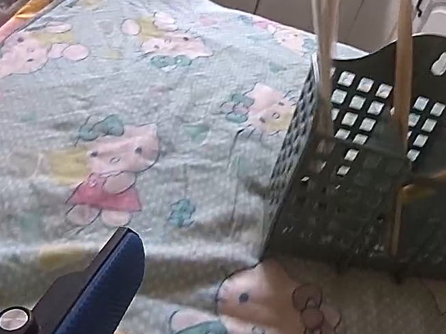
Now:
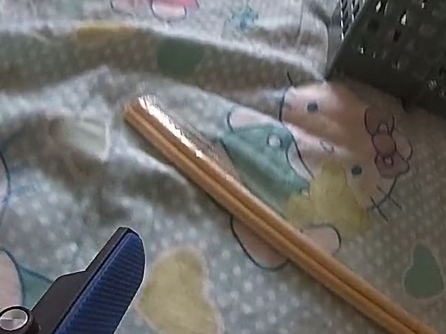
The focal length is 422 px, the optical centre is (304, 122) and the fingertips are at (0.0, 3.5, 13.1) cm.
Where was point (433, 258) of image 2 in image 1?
out of view
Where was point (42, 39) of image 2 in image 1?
[13, 266]
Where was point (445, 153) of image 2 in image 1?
[375, 312]
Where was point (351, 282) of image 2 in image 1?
out of view
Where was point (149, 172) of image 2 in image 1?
out of view
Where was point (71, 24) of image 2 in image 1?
[34, 247]
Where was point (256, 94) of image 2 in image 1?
[194, 292]
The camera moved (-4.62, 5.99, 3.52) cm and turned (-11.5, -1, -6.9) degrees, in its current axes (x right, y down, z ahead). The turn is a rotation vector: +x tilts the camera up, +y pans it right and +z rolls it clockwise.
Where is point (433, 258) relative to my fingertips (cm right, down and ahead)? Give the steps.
In image 1: out of view, so can't triangulate
Estimated depth ≈ 19.0 cm
Right of the camera ≈ 6.3 cm
Down from the camera ≈ 6.6 cm
From the fingertips = (right, down, depth) - fingertips = (6.3, 6.6, 19.0) - (0.0, 3.5, 13.1) = (6.3, 3.1, 5.9) cm
Would the fingertips close on that exact spot? no
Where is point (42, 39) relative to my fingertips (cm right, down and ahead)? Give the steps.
In image 1: (13, 266)
Lens distortion: too large to triangulate
Estimated depth ≈ 16.3 cm
Right of the camera ≈ -12.0 cm
Down from the camera ≈ -3.8 cm
From the fingertips = (right, down, depth) - fingertips = (-12.0, -3.8, 16.3) - (0.0, 3.5, 13.1) = (-12.0, -7.3, 3.2) cm
Would the fingertips close on that exact spot? no
